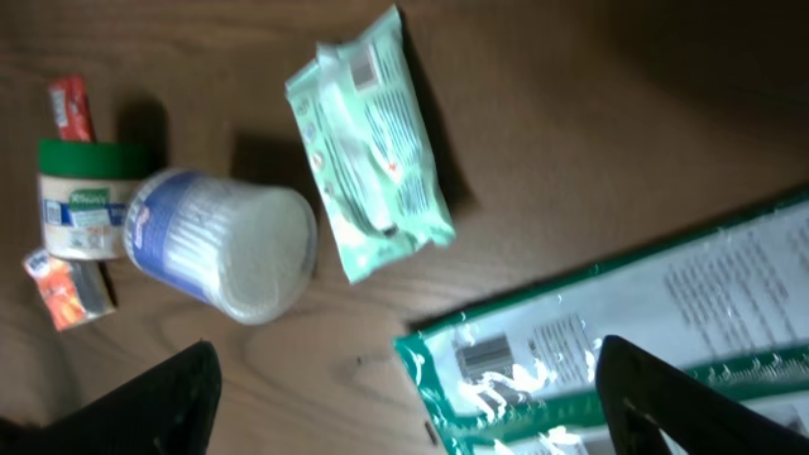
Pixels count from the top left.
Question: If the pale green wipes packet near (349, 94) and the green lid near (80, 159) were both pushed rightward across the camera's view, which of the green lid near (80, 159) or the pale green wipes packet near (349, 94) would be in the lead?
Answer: the pale green wipes packet

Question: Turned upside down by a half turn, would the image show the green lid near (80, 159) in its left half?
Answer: no

